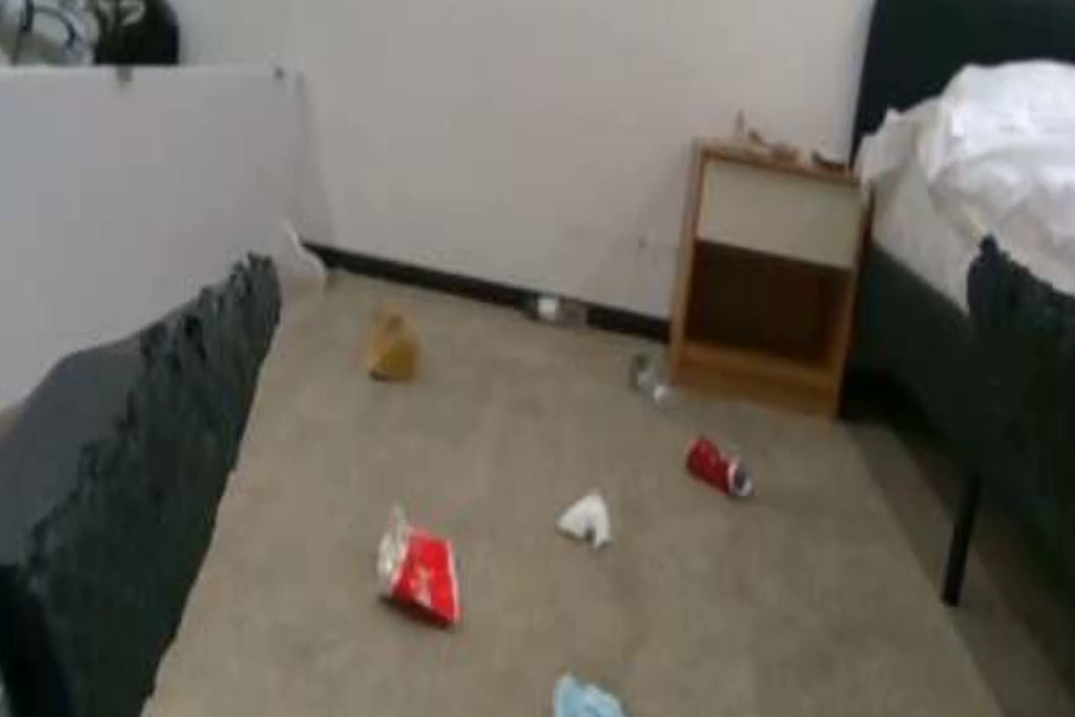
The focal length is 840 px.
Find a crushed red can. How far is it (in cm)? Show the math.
Location: (413, 562)
Endpoints: (380, 548), (459, 587)
Apparent size = sqrt((459 - 380)^2 + (587 - 548)^2) = 88 px
Actual size ≈ 11.2 cm
Depth = focal length * actual size / apparent size = 840 * 11.2 / 88 = 106.9 cm
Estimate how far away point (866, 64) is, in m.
2.148
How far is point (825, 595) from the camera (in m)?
1.275
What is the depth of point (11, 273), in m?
1.268
